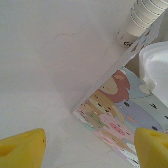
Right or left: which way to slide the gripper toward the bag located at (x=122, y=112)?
Right.

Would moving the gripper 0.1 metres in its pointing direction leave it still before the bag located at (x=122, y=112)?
No.

